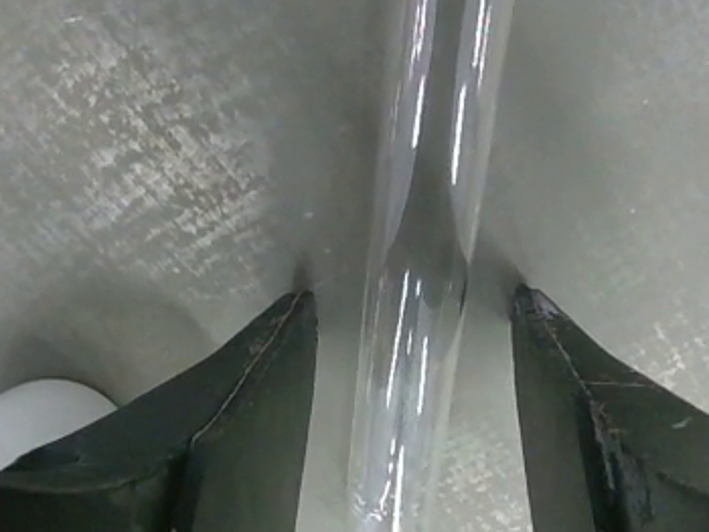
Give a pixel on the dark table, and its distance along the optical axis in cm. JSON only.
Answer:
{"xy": [51, 27], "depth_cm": 12.8}

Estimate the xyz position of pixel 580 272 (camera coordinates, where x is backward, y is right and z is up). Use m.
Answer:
(-0.146, 0.042, -0.001)

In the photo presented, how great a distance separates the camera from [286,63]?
12.9 centimetres

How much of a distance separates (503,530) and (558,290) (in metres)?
0.064

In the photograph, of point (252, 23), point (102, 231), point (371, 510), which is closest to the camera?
point (252, 23)

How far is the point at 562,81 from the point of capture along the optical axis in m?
0.127

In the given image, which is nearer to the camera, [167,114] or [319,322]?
[167,114]

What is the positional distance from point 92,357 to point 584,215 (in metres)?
0.099

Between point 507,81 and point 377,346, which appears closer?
point 507,81

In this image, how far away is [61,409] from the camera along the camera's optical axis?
0.153 metres

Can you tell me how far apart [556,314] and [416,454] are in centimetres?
5.5

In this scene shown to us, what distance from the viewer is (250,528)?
0.100 metres

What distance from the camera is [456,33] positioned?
124 millimetres

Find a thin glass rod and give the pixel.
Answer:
(436, 90)

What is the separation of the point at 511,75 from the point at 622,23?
0.77 inches

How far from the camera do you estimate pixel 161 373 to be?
163mm

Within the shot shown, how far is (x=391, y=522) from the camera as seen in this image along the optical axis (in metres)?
0.177

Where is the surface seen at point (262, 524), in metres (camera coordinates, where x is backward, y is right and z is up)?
(-0.107, -0.012, -0.034)

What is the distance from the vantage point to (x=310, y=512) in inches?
7.12
